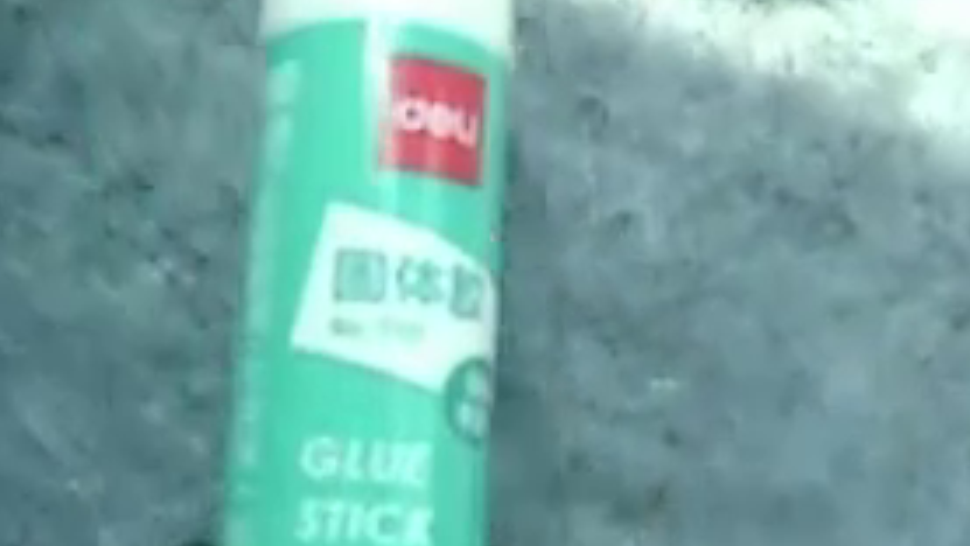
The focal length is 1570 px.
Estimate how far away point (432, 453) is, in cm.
12.0
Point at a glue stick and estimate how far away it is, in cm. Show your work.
Pixel: (372, 404)
Edges: (247, 299), (498, 312)
Size in the image = √((498 − 247)² + (312 − 299)²) = 251 px
Actual size ≈ 2.0 cm
Depth = focal length × actual size / size in the image = 1570 × 2.0 / 251 = 12.5 cm
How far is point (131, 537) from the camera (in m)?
0.157
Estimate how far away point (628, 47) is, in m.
0.162
